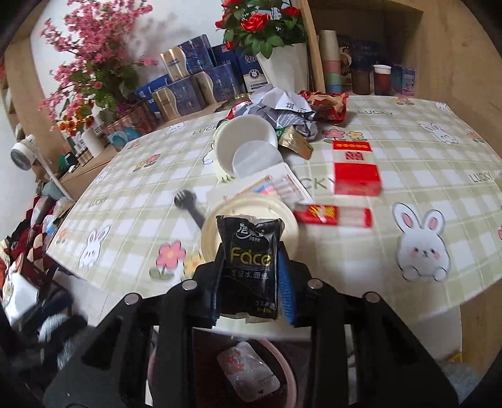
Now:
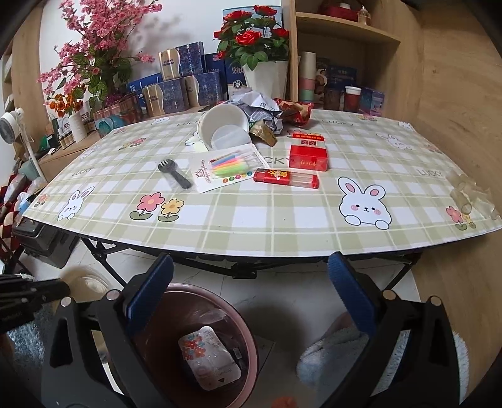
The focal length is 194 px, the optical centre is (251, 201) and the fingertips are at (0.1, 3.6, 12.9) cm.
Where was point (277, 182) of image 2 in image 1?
[321, 224]
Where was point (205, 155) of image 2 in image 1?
[226, 188]
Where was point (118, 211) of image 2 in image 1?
[137, 265]
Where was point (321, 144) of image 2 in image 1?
[370, 157]
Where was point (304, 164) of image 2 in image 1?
[353, 191]
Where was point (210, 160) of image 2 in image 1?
[234, 195]
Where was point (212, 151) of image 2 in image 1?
[235, 181]
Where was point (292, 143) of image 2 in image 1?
[334, 158]
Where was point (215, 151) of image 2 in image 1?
[239, 181]
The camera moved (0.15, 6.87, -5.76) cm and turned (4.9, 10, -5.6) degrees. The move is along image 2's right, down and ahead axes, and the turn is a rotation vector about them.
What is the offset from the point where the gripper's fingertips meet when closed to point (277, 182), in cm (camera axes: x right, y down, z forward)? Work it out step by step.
In image 1: (321, 224)
Lens distortion: small
Corrected for the turn = (321, 224) rotated by (-4.9, -10, 5.6) degrees = (282, 245)
Disparity in y = 245 − 182 = 63 px
Pixels from centre = 245 − 201 = 44 px
Depth = (focal length × move down − pixels from centre × move ahead) ÷ disparity = (194 × 6.87 − 44 × (-5.76)) ÷ 63 = (1332.78 − (-253.44)) ÷ 63 = 1586.22 ÷ 63 = 25.2 cm
Right of the camera = (x − centre x) × depth ÷ focal length = (277 − 251) × 25.2 ÷ 194 = 3.4 cm
Down from the camera = (y − centre y) × depth ÷ focal length = (182 − 201) × 25.2 ÷ 194 = -2.5 cm
From the fingertips = (right, down, depth) − fingertips = (3.4, -2.5, 25.2) − (0.1, 3.6, 12.9) = (3.3, -6.1, 12.3) cm
Between the fingers? no
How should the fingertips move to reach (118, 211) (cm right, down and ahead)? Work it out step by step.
In image 1: (137, 265)
Lens distortion: too large to triangulate
Depth ≈ 22.7 cm
Right of the camera ≈ -18.8 cm
Down from the camera ≈ 1.5 cm
From the fingertips = (right, down, depth) − fingertips = (-18.8, 1.5, 22.7) − (0.1, 3.6, 12.9) = (-18.9, -2.1, 9.8) cm
Between the fingers? no
